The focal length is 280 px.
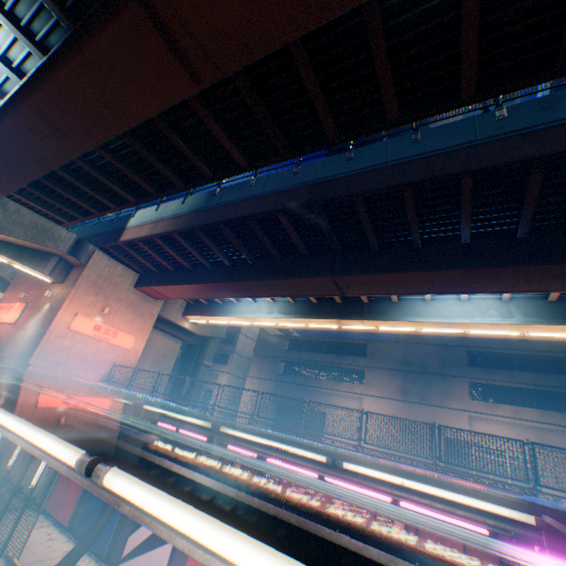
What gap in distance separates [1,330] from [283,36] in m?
26.9

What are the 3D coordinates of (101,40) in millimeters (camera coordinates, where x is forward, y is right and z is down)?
(6289, -4039, -5395)

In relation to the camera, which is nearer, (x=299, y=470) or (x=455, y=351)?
(x=299, y=470)

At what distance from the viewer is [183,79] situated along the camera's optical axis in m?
6.66

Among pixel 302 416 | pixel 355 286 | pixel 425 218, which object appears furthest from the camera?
pixel 355 286

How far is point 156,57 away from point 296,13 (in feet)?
10.8

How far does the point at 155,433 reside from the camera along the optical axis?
672 cm

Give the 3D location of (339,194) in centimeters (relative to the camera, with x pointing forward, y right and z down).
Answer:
(1102, 219, -346)

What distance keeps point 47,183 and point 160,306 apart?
38.9ft

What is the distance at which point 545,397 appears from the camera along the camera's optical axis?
2427 cm

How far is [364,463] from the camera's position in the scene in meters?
4.14

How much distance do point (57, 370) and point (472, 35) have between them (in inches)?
928

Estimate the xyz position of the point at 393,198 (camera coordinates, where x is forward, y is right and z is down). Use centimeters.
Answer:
(1079, 423, -322)

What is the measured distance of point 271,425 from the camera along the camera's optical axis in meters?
12.2

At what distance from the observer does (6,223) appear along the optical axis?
15844 millimetres

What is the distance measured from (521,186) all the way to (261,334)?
3504 cm

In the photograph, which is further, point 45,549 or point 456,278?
point 45,549

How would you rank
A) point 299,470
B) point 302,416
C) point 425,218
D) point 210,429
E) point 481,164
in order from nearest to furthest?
point 210,429 < point 481,164 < point 299,470 < point 425,218 < point 302,416

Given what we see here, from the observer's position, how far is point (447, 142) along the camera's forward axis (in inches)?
381

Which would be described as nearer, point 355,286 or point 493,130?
point 493,130

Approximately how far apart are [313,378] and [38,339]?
26220 mm

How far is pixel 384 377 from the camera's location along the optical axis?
30.3 m

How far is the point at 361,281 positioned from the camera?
13.3 m
